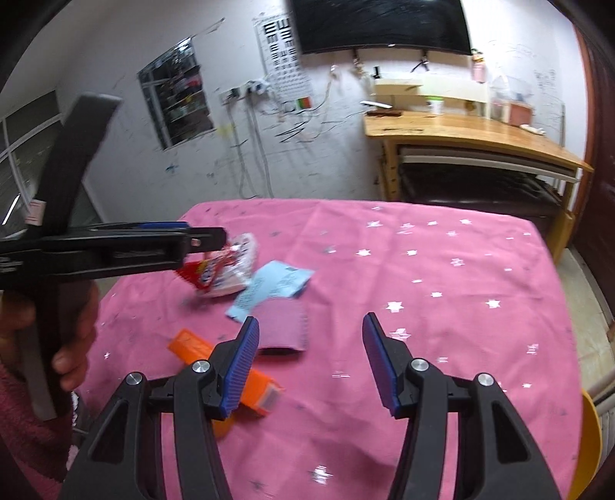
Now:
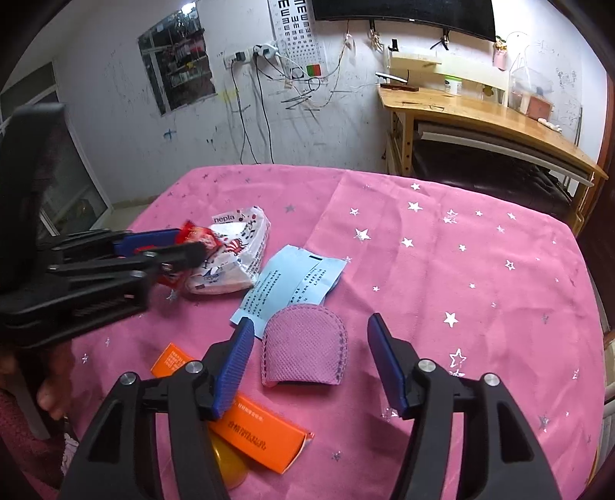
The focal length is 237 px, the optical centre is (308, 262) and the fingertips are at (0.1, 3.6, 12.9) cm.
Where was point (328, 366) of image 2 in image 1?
[292, 337]
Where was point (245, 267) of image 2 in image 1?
[239, 274]
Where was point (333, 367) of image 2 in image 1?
[297, 339]
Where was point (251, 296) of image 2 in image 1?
[243, 296]
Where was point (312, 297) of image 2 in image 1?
[285, 294]
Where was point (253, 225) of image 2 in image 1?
[244, 246]
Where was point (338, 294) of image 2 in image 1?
[306, 293]
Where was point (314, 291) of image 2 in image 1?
[286, 290]
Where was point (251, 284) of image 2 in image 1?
[244, 287]
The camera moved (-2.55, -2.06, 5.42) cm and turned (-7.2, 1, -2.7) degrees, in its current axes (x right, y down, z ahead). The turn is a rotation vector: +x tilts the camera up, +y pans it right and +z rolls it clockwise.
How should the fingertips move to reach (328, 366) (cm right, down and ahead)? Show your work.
Same point in image 1: (292, 337)
Lens distortion: small
Without the rotation = (292, 337) rotated by (7.2, -1, 2.7) degrees = (286, 305)
Shift in y = 305 - 366 = -61 px
Pixels from centre = 305 - 262 = 43 px
Depth = (focal length * move down - pixels from centre * move ahead) / shift = (237 * (-2.06) - 43 * 5.42) / (-61) = (-488.22 - 233.06) / (-61) = -721.28 / (-61) = 11.8 cm
Right of the camera ~ 1.1 cm
Down from the camera ~ 5.6 cm
Offset = (right, down, depth) - fingertips = (1.1, 5.6, 11.8) - (0.1, 3.6, 12.9) = (1.0, 2.0, -1.1) cm
Would closing now pinch that exact spot? maybe
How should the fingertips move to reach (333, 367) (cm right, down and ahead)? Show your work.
Same point in image 1: (297, 339)
Lens distortion: too large to triangulate
Depth ~ 11.2 cm
Right of the camera ~ 1.3 cm
Down from the camera ~ 5.4 cm
Offset = (right, down, depth) - fingertips = (1.3, 5.4, 11.2) - (0.1, 3.6, 12.9) = (1.2, 1.8, -1.7) cm
Would closing now pinch that exact spot? maybe
